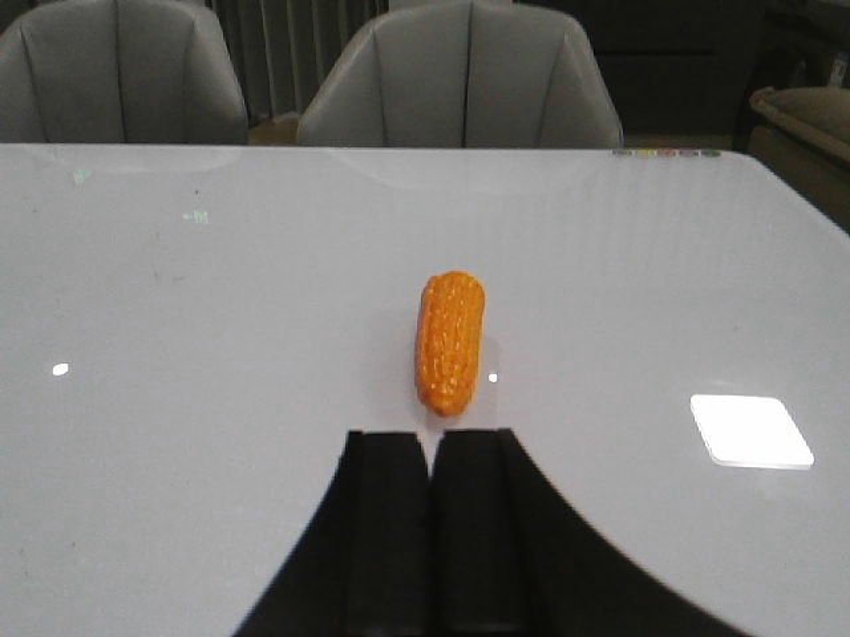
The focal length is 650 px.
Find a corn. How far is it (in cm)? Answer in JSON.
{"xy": [453, 295], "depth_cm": 44.3}
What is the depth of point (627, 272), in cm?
56.7
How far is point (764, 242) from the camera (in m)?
0.619
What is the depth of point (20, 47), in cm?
113.0
